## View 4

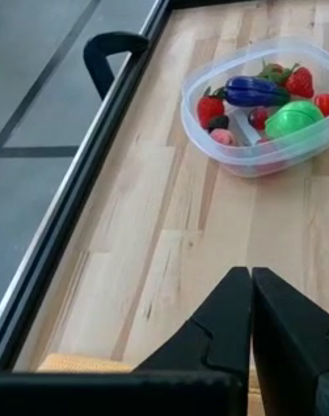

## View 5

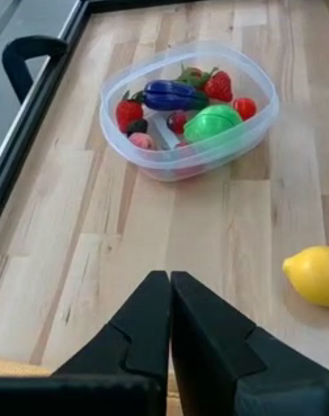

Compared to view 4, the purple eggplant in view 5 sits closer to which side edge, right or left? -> left
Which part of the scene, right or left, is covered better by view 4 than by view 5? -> left
